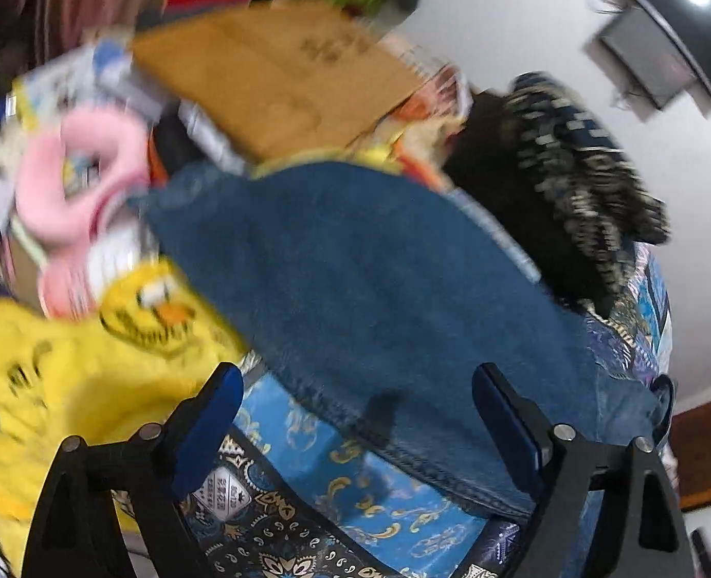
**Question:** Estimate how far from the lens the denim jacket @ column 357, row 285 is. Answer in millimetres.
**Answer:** Around 171 mm.

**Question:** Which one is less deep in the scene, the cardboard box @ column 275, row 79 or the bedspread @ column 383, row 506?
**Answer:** The bedspread.

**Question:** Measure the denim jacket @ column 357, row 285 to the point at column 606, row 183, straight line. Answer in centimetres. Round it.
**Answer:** Around 23 cm.

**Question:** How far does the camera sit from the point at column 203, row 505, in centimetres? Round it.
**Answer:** Around 12 cm.

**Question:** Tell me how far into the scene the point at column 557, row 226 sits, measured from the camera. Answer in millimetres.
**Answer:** Around 242 mm.

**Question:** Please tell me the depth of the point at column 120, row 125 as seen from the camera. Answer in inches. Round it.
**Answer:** Around 10 in.

